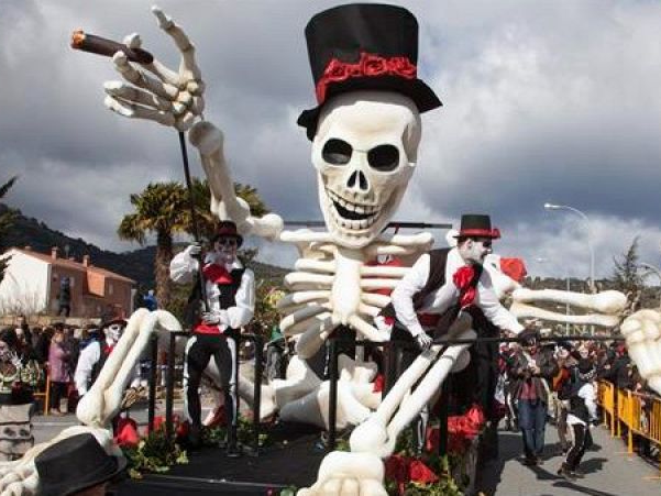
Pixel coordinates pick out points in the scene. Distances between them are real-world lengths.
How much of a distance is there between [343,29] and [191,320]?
10.9 ft

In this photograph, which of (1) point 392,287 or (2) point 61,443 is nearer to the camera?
(2) point 61,443

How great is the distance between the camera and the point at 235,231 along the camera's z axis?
803 centimetres

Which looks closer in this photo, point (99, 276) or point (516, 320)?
point (516, 320)

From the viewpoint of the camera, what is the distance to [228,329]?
7638 millimetres

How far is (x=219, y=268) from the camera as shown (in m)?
7.79

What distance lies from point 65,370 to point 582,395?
31.7 ft

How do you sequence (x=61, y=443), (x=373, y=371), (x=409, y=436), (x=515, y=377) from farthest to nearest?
(x=515, y=377) → (x=373, y=371) → (x=409, y=436) → (x=61, y=443)

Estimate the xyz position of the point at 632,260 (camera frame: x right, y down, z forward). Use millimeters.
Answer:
(11300, 452, 31707)

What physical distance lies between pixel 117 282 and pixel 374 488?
70871mm

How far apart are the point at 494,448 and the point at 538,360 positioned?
356 centimetres

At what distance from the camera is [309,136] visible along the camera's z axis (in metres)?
9.10

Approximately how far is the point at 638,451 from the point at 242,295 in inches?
305

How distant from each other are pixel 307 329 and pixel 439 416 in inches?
91.9

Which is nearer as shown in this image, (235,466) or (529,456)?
(235,466)

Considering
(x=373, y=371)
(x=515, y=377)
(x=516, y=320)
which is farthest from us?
(x=515, y=377)

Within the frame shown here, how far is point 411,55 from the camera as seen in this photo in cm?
872

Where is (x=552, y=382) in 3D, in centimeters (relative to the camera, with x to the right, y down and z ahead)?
(306, 185, 1166)

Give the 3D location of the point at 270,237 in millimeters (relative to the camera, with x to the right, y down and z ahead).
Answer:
(-679, -124, 9495)

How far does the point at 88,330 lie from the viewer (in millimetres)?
15258

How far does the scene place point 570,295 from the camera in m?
6.54

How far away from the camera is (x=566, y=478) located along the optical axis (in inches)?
397

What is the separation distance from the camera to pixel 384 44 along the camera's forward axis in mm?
8512
